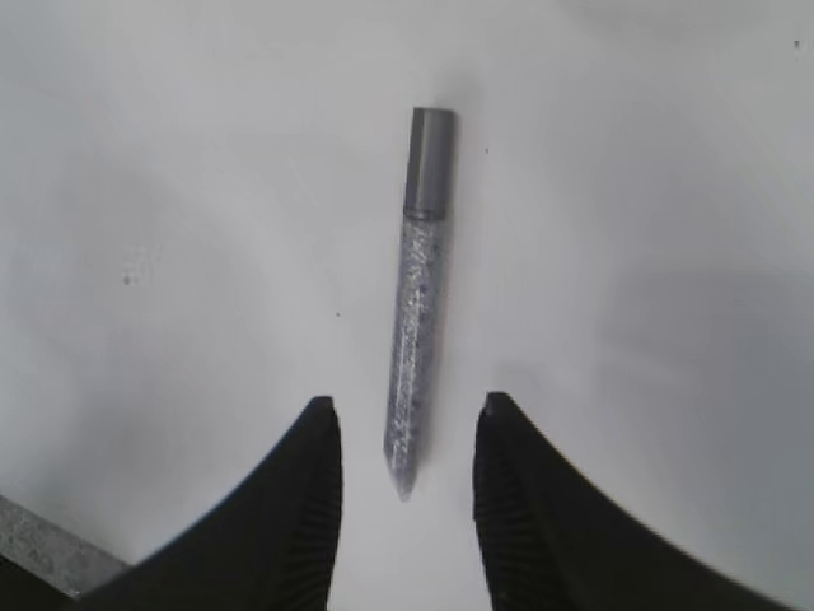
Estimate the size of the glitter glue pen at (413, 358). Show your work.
Real span ≈ 13.7 cm
Opposite edges: (401, 498), (437, 108)
Span in pixels = √((437 − 401)² + (498 − 108)²) = 392 px
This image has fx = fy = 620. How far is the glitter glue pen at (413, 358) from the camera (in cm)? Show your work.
Distance from the camera = focal length × real span ÷ span in pixels = 620 × 13.7 ÷ 392 = 21.7 cm
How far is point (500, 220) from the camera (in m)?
0.20
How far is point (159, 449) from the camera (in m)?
0.27
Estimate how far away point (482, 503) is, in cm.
10.8
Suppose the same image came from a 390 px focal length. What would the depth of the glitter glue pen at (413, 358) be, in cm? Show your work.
Distance from the camera = focal length × real span ÷ span in pixels = 390 × 13.7 ÷ 392 = 13.6 cm
